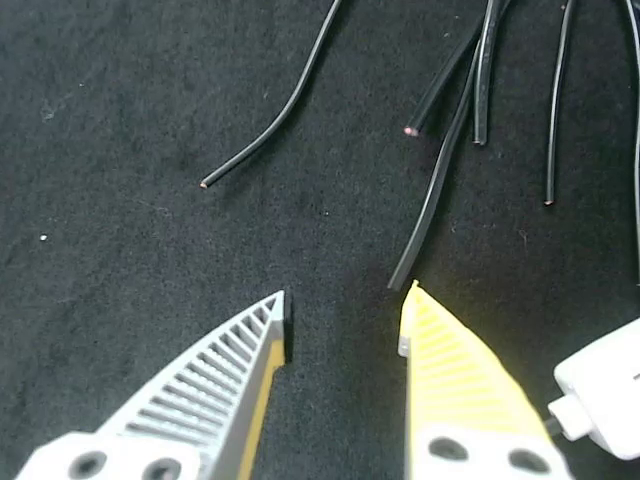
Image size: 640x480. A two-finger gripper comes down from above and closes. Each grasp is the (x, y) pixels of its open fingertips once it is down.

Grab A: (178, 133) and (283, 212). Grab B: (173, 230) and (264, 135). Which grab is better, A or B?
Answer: A

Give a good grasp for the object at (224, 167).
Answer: [[209, 122], [283, 191]]

